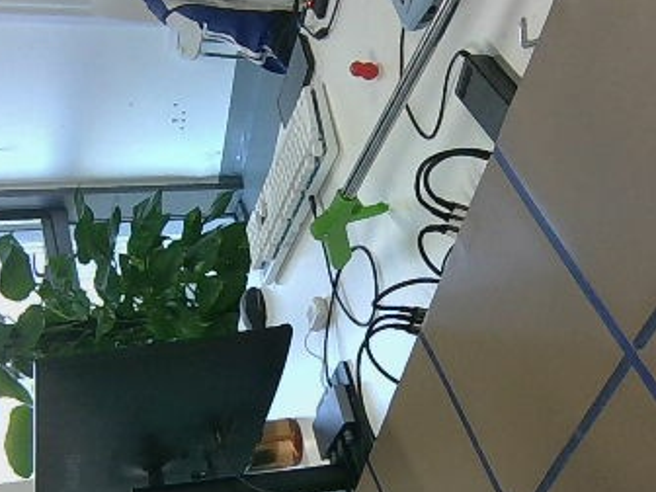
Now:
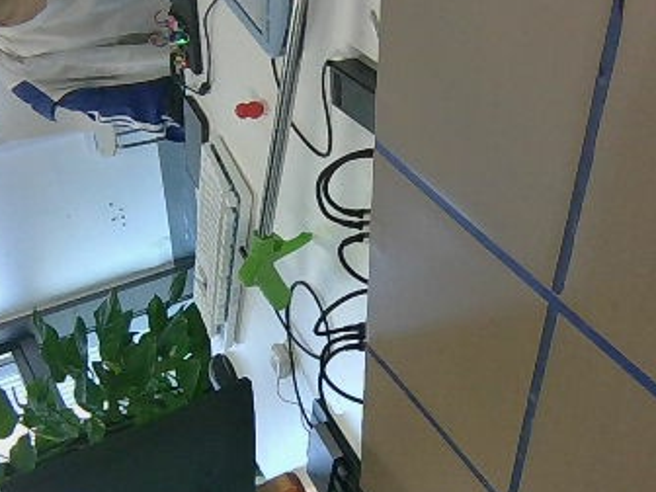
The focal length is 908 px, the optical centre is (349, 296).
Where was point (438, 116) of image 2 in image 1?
[569, 145]
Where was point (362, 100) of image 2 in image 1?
[490, 102]
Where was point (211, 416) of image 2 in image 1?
[244, 351]
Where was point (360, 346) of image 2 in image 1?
[410, 329]
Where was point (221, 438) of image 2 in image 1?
[249, 374]
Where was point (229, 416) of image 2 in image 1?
[261, 357]
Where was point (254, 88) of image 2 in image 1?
[374, 50]
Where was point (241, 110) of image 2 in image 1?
[355, 67]
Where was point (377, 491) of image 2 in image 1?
[385, 468]
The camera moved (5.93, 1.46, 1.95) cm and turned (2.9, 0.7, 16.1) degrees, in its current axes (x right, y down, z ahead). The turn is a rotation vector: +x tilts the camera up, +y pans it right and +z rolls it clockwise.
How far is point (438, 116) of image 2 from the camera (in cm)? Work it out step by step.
Same point in image 1: (569, 145)
Lens distortion: small
With the camera's turn undone = (569, 145) rotated by (-2.9, -0.7, -16.1) degrees = (512, 139)
Shift in x = 512 - 438 = 74 px
Pixels from centre = 512 - 349 = 163 px
Depth = (focal length * move right - pixels from centre * move ahead) / shift = (908 * 5.93 - 163 * 1.95) / 74 = (5384.44 - 317.85) / 74 = 5066.59 / 74 = 68.5 cm
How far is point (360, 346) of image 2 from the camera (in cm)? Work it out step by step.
Same point in image 1: (410, 329)
Lens distortion: small
With the camera's turn undone = (410, 329) rotated by (-2.9, -0.7, -16.1) degrees = (412, 358)
Shift in x = 412 - 360 = 52 px
Pixels from centre = 412 - 349 = 63 px
Depth = (focal length * move right - pixels from centre * move ahead) / shift = (908 * 5.93 - 63 * 1.95) / 52 = (5384.44 - 122.85) / 52 = 5261.59 / 52 = 101.2 cm
